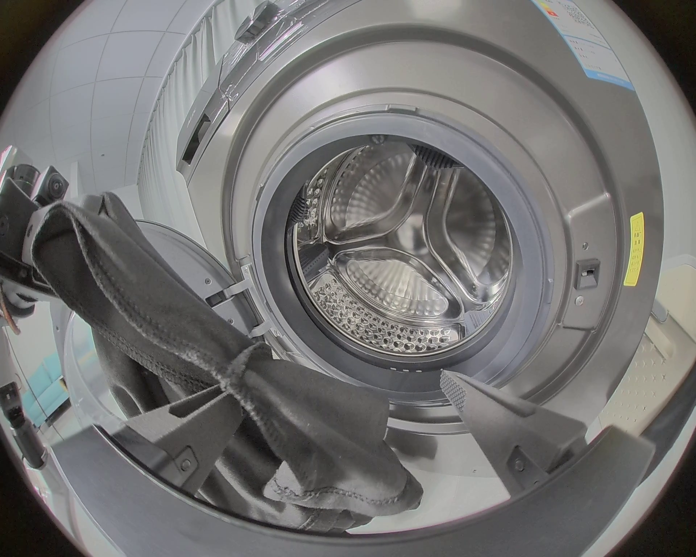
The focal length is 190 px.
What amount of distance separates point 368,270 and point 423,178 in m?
0.274

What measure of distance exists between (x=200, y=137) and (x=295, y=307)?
0.317m

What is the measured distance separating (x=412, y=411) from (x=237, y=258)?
1.165ft

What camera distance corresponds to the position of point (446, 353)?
0.812 ft

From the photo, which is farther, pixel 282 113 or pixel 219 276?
pixel 219 276

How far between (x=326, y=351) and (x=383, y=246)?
290mm

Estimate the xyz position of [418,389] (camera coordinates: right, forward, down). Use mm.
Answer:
(90, 214, 145)

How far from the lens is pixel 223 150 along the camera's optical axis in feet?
0.617

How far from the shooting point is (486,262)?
0.365m

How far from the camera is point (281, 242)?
268mm

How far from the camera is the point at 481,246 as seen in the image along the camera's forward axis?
0.359 metres

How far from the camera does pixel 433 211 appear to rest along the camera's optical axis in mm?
374

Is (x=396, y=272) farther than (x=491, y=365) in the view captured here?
Yes

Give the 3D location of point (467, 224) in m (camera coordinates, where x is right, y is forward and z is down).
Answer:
(0.258, 0.360, -0.116)

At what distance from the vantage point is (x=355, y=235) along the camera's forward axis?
1.629ft

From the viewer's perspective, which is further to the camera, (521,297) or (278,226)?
(278,226)

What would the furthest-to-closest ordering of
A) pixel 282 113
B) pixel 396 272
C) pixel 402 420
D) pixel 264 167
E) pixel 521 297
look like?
pixel 396 272, pixel 402 420, pixel 264 167, pixel 282 113, pixel 521 297

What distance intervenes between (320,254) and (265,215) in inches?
11.21

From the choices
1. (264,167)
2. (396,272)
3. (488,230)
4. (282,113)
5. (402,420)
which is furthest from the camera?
(396,272)

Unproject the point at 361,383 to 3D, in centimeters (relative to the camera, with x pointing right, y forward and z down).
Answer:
(1.9, 26.2, 16.0)

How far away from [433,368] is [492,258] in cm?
28.5

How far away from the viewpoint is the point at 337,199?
503 millimetres

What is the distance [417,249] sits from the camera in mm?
428
